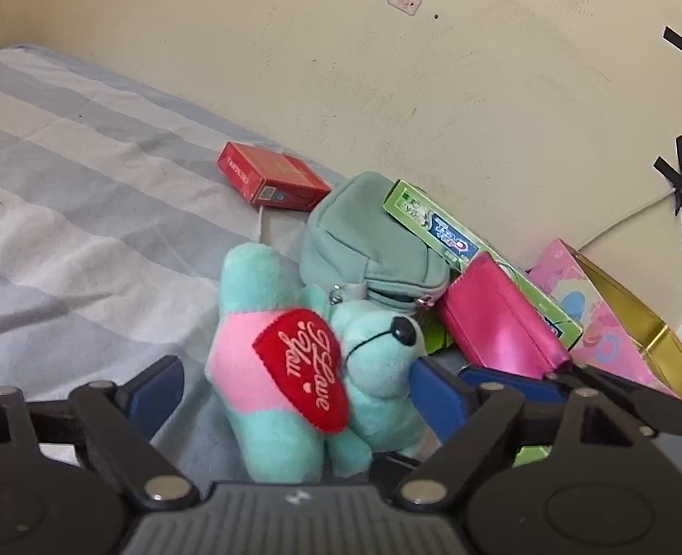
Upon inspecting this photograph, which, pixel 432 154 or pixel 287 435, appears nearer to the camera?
pixel 287 435

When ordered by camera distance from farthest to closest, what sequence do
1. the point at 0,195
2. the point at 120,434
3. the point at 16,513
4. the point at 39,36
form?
the point at 39,36
the point at 0,195
the point at 120,434
the point at 16,513

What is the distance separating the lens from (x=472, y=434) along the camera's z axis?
0.261ft

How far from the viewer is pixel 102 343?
0.548 ft

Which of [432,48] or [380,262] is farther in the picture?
[432,48]

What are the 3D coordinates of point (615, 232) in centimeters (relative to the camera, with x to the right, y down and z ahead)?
(41.4, -6.2, 55.5)

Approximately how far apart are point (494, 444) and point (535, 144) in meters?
0.505

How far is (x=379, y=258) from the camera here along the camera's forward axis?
27.6 centimetres

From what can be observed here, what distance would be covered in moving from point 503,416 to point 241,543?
0.061 m

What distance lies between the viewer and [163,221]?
0.256 metres

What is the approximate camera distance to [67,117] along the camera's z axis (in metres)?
0.292

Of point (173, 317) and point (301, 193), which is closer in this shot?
point (173, 317)

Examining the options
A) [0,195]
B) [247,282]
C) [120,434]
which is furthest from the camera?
[0,195]

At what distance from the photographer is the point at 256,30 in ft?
1.368

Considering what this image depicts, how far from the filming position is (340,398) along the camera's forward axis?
0.499ft

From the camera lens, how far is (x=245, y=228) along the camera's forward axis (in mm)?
297

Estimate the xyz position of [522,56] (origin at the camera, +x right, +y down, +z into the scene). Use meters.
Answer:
(0.218, -0.251, 0.428)

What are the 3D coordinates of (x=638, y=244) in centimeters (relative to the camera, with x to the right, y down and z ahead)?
(47.0, -4.6, 56.5)

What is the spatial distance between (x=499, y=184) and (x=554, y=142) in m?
0.093

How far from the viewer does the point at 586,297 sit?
420 mm

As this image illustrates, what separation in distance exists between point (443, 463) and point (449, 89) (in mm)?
469

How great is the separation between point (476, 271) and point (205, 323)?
0.159m

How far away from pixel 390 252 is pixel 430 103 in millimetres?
256
